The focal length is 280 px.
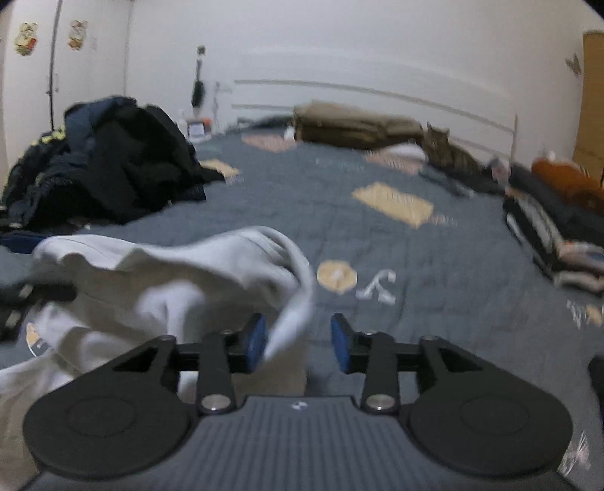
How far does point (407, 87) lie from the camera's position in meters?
1.284

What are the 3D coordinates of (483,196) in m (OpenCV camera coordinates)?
(0.679, -0.207, 0.855)

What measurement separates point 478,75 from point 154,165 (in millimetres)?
1704

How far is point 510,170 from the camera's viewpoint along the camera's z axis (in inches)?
24.29

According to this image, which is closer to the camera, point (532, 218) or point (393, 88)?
point (532, 218)

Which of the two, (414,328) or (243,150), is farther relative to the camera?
(243,150)

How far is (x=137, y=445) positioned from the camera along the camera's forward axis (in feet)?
0.127

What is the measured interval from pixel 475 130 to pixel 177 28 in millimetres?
2160

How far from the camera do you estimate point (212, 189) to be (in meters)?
0.644

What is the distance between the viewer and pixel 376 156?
46.12 inches

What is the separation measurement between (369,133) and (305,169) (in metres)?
0.534

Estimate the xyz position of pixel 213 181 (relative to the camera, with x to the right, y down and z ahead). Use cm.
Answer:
(-22.1, -18.7, 68.9)

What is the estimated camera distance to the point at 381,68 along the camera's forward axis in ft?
4.154

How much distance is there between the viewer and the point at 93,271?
0.387ft

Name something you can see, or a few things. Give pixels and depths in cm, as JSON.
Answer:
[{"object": "cat", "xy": [446, 151], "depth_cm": 116.3}]

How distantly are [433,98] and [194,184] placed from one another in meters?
1.393

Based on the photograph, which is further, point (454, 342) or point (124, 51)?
point (124, 51)

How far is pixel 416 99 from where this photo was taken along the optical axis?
4.271 feet
